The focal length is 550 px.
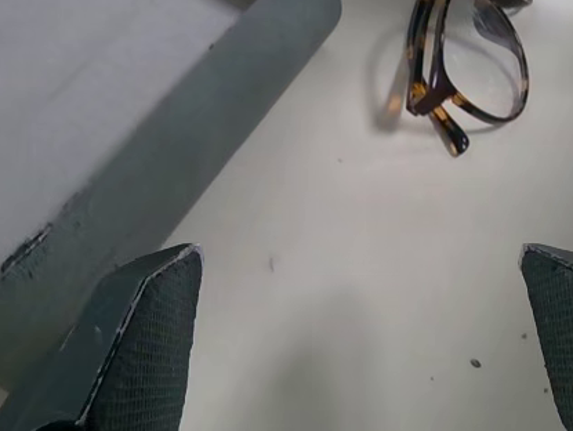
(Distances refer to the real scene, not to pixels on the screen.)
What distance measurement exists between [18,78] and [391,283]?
13.8 cm

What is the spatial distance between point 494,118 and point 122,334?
0.156 metres

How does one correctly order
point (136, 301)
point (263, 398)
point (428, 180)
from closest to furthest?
1. point (136, 301)
2. point (263, 398)
3. point (428, 180)

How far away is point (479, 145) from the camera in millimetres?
182

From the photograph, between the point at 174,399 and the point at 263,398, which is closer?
the point at 174,399

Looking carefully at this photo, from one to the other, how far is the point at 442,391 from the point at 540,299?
0.050 metres

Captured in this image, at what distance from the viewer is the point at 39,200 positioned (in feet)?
0.521

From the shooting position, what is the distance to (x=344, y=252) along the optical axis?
0.156 meters

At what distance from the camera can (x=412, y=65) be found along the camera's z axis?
0.639ft

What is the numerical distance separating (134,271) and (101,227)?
54 millimetres

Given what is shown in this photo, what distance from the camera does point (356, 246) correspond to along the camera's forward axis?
157 millimetres

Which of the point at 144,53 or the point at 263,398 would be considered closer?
the point at 263,398

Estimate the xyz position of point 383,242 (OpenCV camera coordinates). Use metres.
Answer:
(0.028, 0.008, 0.159)

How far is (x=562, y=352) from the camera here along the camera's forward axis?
0.086 metres

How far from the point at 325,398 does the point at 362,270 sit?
0.038 meters

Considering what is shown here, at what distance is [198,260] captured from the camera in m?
0.105

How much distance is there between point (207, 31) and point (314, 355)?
0.128 m

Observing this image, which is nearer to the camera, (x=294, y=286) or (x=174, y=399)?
(x=174, y=399)

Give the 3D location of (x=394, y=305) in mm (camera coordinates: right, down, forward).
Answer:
(29, 25, 147)

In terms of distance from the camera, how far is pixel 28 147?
0.169 meters

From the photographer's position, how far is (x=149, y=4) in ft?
0.685

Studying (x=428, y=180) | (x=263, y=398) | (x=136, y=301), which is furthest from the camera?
(x=428, y=180)

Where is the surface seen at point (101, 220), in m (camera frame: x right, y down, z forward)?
(-0.044, 0.001, 0.132)
